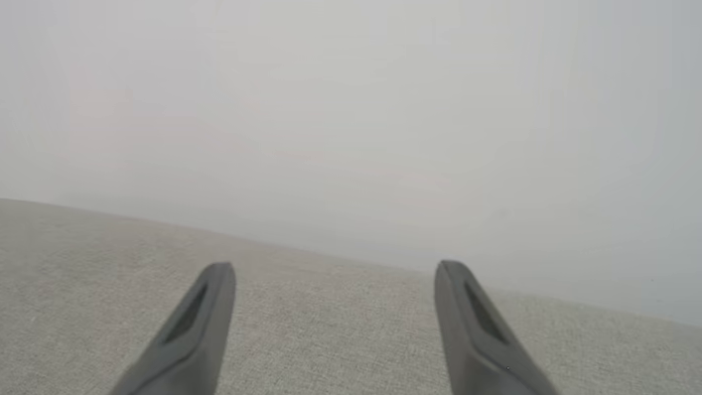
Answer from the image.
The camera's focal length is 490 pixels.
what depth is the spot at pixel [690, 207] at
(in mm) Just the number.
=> 491
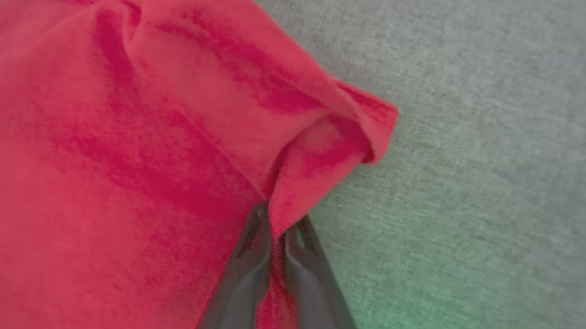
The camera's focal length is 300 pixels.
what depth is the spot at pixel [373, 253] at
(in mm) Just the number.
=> 106
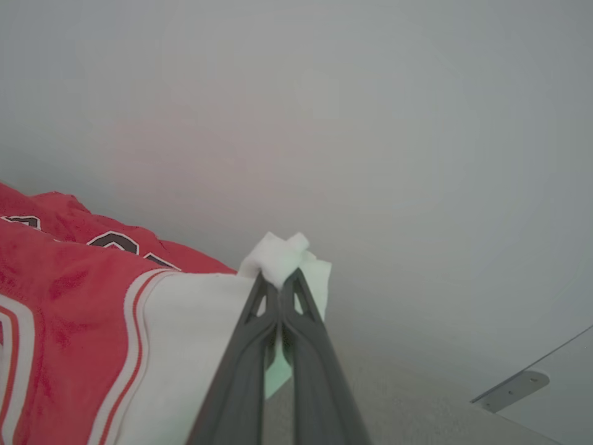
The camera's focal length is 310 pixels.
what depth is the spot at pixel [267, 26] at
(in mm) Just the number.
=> 277
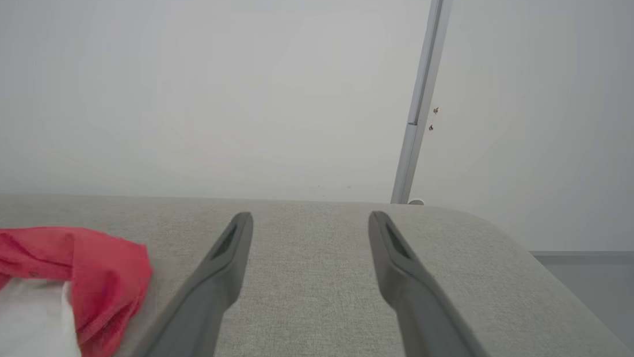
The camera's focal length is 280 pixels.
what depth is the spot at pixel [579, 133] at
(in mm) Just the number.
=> 687
